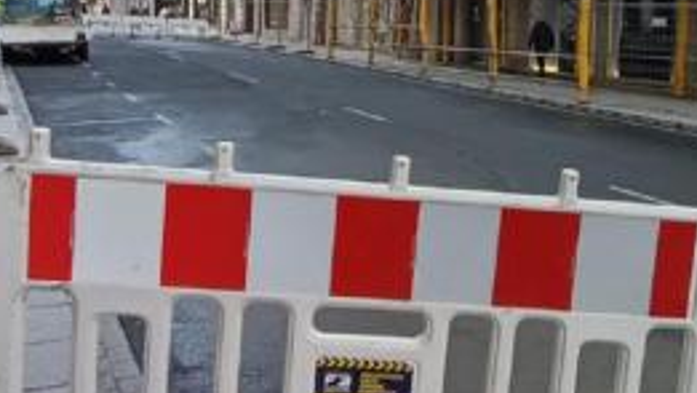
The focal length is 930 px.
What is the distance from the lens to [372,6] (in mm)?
28712

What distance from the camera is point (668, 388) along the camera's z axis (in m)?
4.08

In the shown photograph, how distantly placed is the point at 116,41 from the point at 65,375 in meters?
42.2

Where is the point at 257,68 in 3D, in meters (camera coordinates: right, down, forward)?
(-2.52, -3.62, 25.99)

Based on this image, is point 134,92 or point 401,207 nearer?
point 401,207

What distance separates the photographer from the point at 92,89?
61.9 feet

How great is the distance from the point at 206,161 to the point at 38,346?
20.2 ft

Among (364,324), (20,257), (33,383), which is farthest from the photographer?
(364,324)

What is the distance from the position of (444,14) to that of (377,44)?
5.17 metres

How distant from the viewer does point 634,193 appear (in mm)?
8543

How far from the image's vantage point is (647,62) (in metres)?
19.5

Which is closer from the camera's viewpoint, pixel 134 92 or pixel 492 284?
pixel 492 284

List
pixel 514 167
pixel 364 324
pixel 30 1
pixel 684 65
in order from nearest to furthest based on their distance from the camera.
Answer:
pixel 364 324
pixel 514 167
pixel 684 65
pixel 30 1

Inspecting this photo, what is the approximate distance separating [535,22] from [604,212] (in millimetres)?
21078

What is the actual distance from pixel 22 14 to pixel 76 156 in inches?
769

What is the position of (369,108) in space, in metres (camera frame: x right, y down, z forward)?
(0.38, -1.54, 15.96)

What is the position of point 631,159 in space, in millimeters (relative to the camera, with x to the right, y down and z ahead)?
(3370, -446, 10834)

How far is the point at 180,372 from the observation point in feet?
14.2

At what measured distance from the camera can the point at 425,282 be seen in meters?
2.57

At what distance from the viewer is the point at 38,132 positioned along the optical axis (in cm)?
234

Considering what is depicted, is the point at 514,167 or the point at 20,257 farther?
the point at 514,167

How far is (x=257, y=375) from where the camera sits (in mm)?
4295

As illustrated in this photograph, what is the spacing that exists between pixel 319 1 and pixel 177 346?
123 feet
